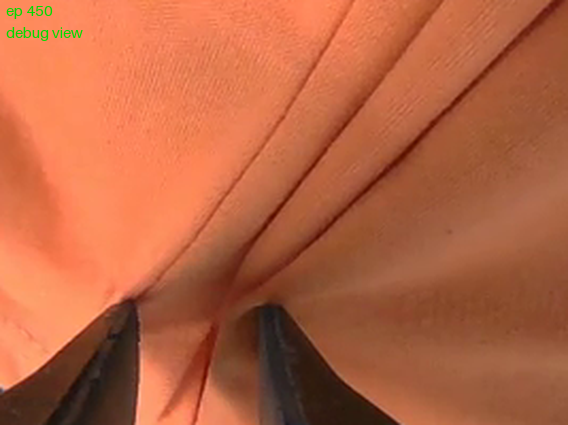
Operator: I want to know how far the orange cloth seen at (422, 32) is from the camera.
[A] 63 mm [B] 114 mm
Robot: B
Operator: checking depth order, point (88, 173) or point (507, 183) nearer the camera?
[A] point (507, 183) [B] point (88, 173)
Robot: A
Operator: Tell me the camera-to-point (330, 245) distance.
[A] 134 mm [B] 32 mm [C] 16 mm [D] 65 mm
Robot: A
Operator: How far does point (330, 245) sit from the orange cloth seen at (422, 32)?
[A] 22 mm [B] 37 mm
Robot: B
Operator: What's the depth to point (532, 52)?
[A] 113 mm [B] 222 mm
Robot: A
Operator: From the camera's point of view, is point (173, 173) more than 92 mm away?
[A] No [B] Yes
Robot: B
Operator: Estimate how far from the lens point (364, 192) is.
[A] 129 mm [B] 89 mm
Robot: A
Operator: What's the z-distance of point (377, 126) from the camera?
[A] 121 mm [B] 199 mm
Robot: A
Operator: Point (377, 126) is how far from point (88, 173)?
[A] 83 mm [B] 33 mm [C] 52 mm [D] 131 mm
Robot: C
